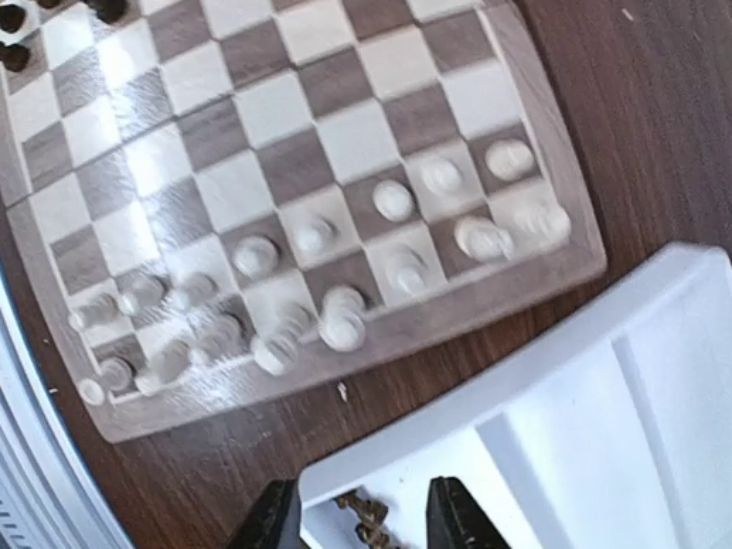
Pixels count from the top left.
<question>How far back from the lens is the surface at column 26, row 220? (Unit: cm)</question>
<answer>Looks like 21 cm.</answer>
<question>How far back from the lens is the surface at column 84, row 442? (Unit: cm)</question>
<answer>Looks like 26 cm.</answer>
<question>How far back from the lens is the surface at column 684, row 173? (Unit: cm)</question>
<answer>Looks like 24 cm.</answer>
